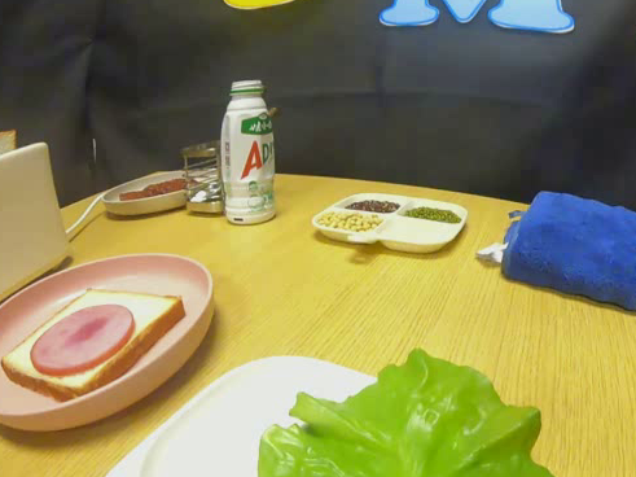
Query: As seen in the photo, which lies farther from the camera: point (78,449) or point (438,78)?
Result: point (438,78)
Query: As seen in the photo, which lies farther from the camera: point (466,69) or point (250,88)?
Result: point (466,69)
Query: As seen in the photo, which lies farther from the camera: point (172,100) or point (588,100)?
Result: point (172,100)
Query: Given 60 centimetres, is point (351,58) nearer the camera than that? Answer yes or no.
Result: no
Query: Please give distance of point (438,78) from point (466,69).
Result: approximately 5.9 centimetres
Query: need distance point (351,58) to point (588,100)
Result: approximately 47.6 centimetres
